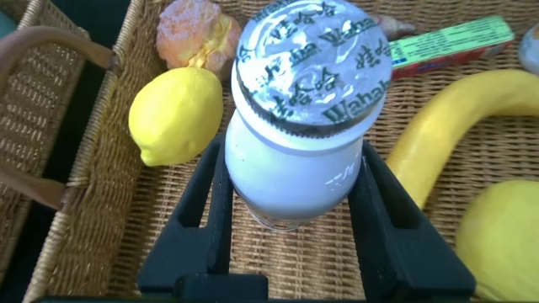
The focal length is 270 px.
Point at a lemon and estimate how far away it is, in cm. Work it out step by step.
Pixel: (175, 114)
Edge pixels: (128, 122), (222, 110)
Apparent size = √((222 − 128)² + (122 − 110)²) = 95 px
Real size ≈ 7.0 cm
Distance from the camera = focal length × real size ÷ apparent size = 270 × 7.0 ÷ 95 = 19.9 cm
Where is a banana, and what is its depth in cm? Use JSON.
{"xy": [446, 125], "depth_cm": 19.4}
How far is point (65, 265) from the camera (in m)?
0.172
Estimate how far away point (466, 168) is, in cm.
21.5
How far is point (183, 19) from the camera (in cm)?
22.9
